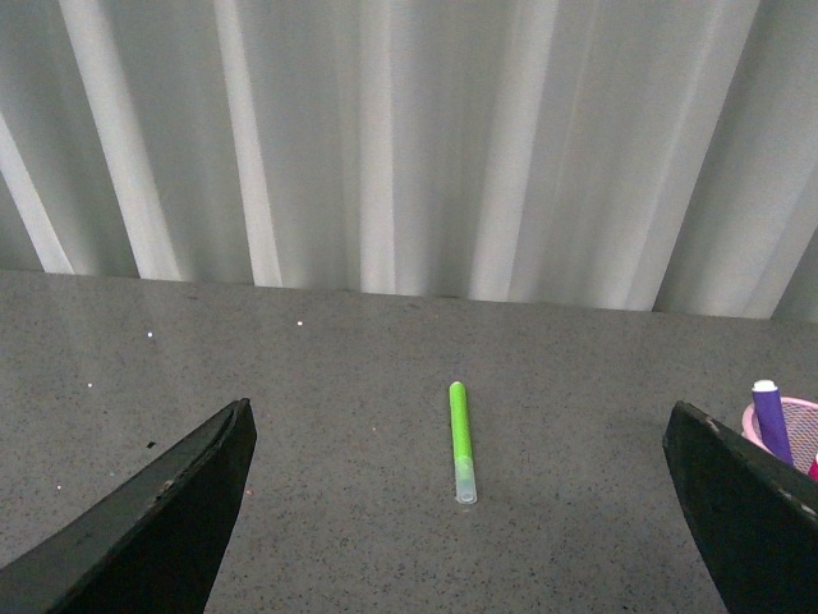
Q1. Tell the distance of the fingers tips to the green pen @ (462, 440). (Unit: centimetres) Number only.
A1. 35.9

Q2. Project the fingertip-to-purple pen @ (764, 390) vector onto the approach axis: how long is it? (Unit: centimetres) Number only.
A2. 20.4

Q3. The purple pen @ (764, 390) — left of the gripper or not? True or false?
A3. false

